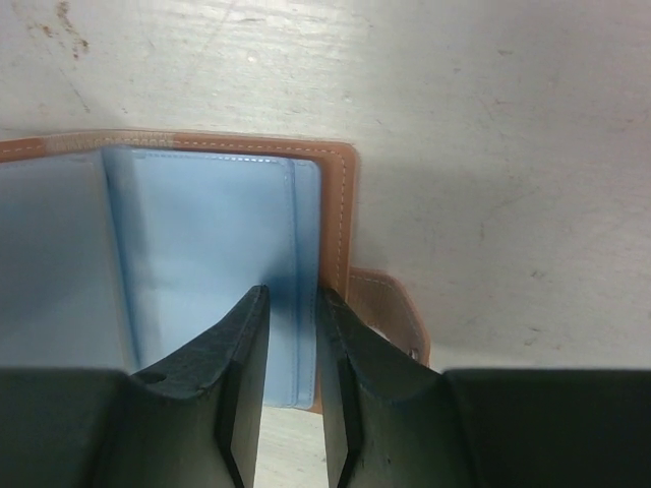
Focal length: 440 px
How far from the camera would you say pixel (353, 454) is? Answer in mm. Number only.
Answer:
63
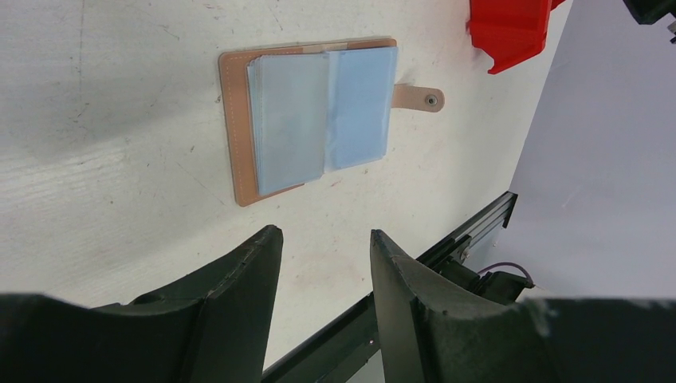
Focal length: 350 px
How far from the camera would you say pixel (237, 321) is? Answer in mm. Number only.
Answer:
87
